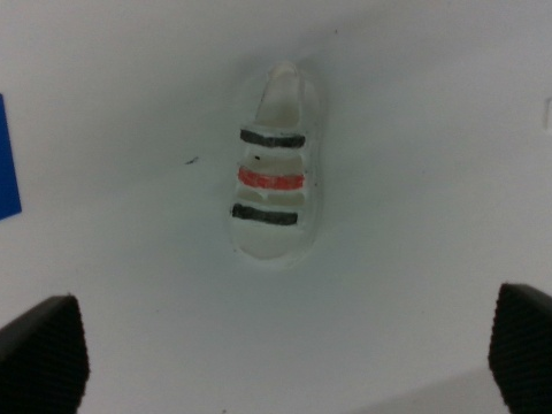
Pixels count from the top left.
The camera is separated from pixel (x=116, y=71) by 383 millimeters.
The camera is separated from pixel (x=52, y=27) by 406 millimeters.
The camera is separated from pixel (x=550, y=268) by 302 millimeters.
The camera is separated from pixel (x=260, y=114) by 333 millimeters.
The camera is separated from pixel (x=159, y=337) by 323 millimeters.
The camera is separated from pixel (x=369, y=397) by 298 millimeters.
